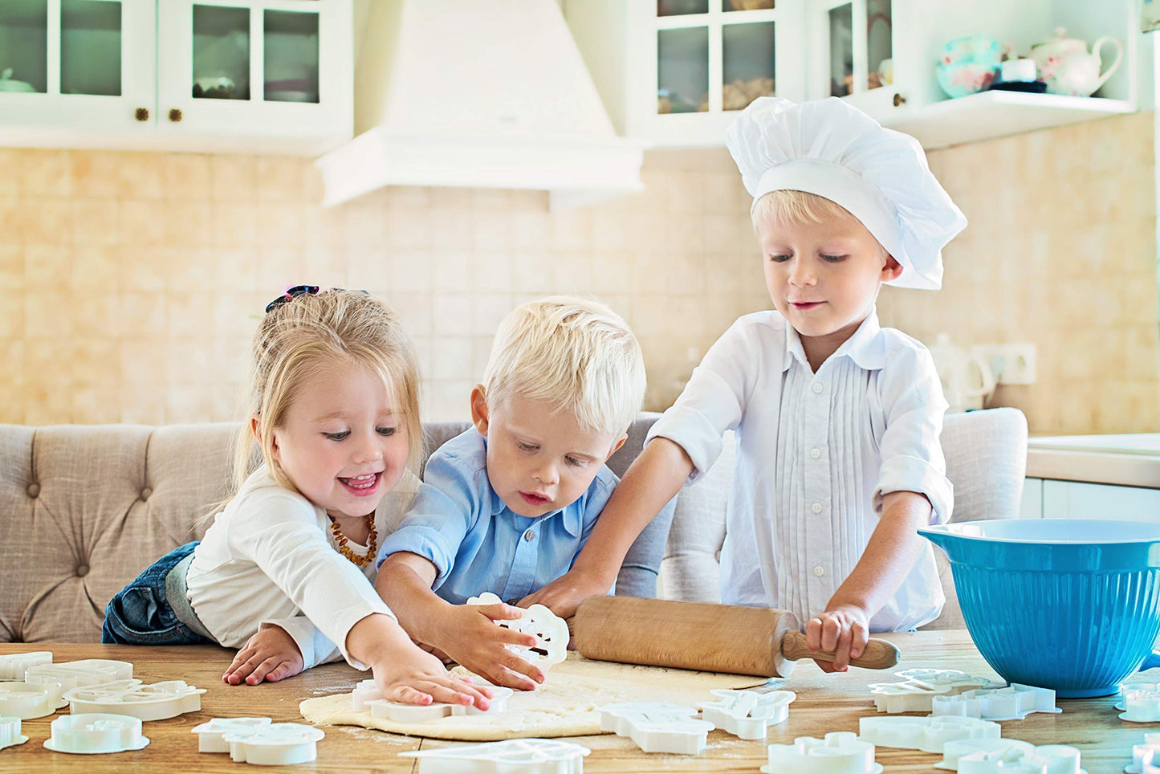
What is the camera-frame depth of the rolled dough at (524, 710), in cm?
81.0
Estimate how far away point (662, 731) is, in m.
0.711
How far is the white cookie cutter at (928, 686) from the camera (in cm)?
80.7
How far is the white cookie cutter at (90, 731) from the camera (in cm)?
68.8
